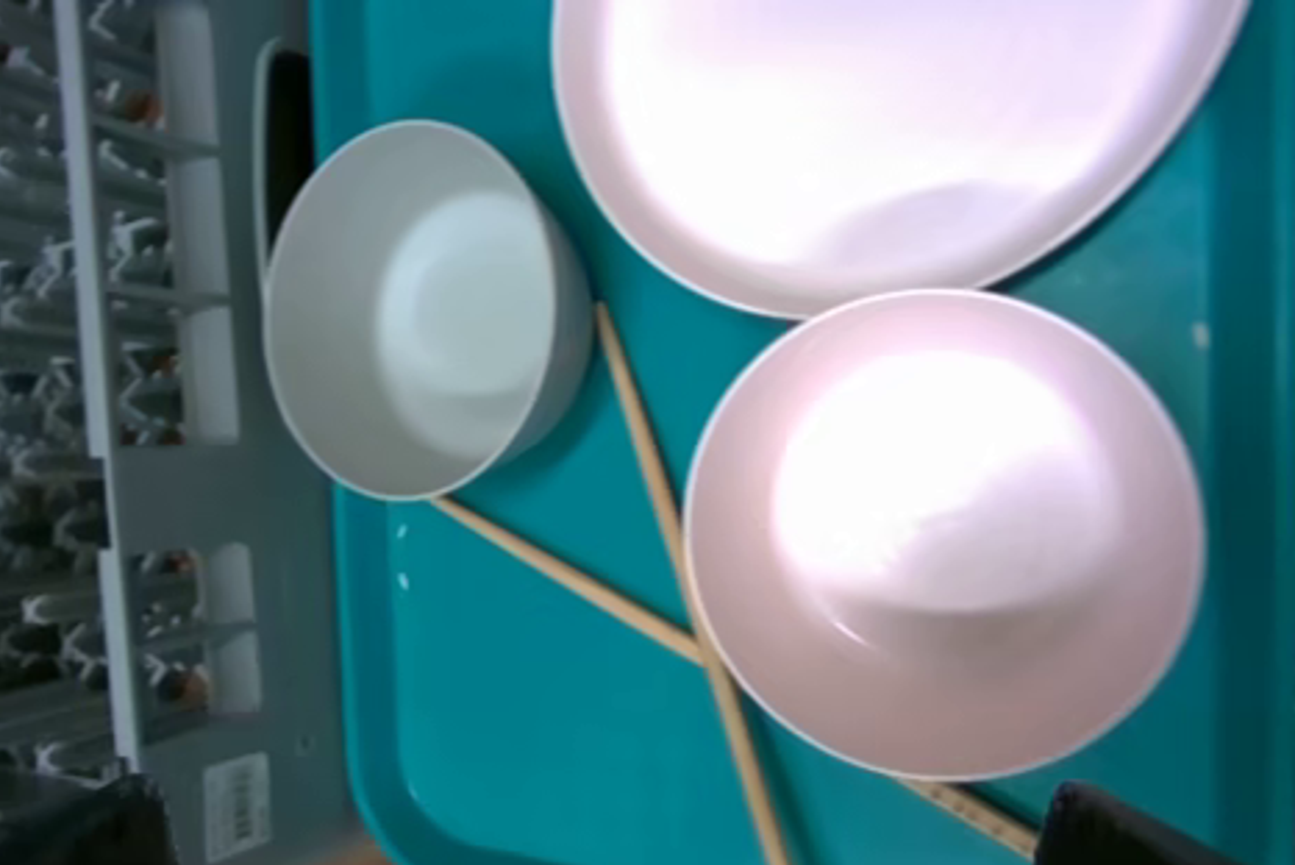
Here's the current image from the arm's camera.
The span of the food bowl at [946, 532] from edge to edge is 0.12 metres.
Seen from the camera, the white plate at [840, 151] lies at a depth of 0.26 metres.
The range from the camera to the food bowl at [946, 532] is 0.26 metres.
